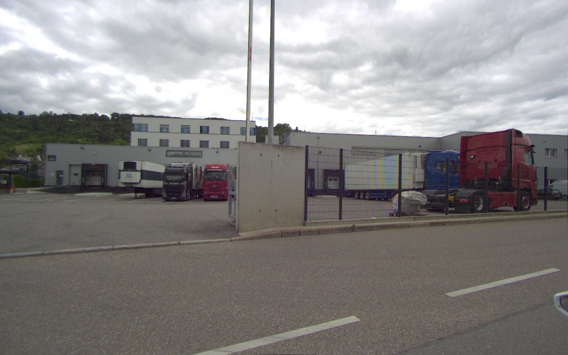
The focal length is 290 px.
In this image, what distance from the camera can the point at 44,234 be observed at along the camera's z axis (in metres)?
6.29

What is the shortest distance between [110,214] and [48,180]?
4577 cm

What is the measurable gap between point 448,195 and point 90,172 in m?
49.5

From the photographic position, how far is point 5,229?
661cm

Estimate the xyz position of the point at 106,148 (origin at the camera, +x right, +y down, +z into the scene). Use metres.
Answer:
(-27.73, -4.64, 44.94)

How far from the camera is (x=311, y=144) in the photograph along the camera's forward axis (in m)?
48.3

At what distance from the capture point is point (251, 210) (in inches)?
296

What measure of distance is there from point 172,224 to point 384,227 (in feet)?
19.9

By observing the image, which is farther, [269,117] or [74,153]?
[74,153]

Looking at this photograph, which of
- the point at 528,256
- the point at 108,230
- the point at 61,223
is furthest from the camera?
the point at 61,223

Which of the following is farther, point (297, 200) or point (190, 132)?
point (190, 132)

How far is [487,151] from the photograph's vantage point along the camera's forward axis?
1493 centimetres

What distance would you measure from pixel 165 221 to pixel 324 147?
41806 millimetres

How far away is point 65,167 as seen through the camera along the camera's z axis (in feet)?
146

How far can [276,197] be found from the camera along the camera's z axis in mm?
7827

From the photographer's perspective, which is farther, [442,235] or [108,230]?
[442,235]

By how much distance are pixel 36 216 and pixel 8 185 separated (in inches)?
1436

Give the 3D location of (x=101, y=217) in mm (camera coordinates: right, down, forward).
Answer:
(-5594, 1114, 8845)

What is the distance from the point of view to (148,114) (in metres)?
74.5

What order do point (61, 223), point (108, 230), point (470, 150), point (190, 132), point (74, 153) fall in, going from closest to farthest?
point (108, 230) < point (61, 223) < point (470, 150) < point (74, 153) < point (190, 132)

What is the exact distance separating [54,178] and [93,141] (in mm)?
7772

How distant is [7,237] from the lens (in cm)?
589

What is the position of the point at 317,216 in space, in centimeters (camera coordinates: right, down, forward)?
(106, 121, 992)
